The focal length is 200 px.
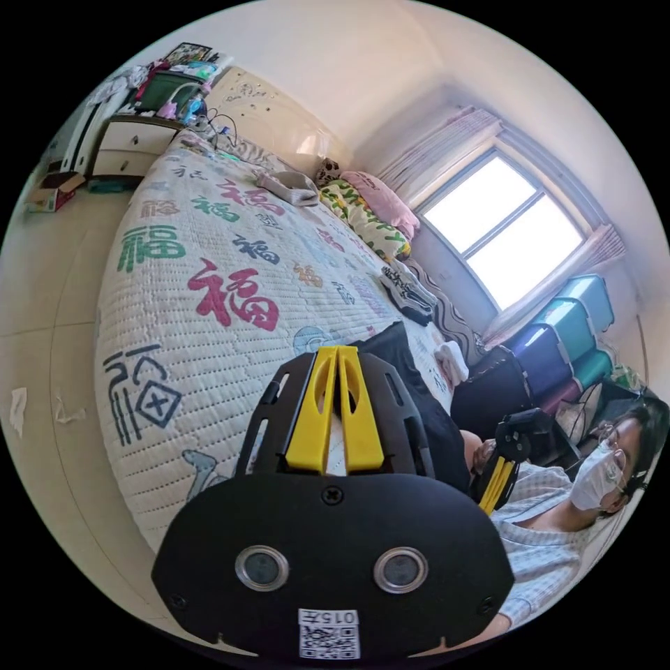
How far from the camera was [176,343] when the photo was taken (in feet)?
0.44

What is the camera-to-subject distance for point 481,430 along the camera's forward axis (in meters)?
1.02

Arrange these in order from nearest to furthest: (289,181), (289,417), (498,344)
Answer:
(289,417) → (289,181) → (498,344)

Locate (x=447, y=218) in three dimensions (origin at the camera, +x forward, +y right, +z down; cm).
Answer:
(175.9, 124.9, -139.0)

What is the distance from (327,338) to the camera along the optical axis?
306 millimetres

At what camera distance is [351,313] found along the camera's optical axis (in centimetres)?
41.0

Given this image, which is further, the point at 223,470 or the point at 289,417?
the point at 223,470

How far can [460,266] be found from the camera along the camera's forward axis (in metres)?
1.59

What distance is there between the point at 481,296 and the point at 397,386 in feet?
6.55

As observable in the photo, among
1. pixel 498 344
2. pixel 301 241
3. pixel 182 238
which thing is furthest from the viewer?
pixel 498 344

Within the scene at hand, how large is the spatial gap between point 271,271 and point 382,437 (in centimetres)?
30.3

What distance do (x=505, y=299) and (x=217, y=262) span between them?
229.4 cm

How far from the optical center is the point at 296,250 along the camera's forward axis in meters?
0.40

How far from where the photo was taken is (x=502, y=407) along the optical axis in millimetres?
979

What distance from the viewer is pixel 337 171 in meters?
1.57

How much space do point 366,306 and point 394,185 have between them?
212.5 centimetres

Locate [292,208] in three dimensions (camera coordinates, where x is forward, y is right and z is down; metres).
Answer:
(0.621, -0.171, -0.495)

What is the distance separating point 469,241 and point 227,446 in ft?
8.01

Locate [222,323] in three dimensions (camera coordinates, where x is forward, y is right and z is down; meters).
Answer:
(0.182, -0.119, -0.018)

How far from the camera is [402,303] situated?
0.73 m

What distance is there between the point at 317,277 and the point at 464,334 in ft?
4.70

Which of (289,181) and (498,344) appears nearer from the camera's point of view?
(289,181)

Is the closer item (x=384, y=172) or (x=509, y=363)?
(x=509, y=363)
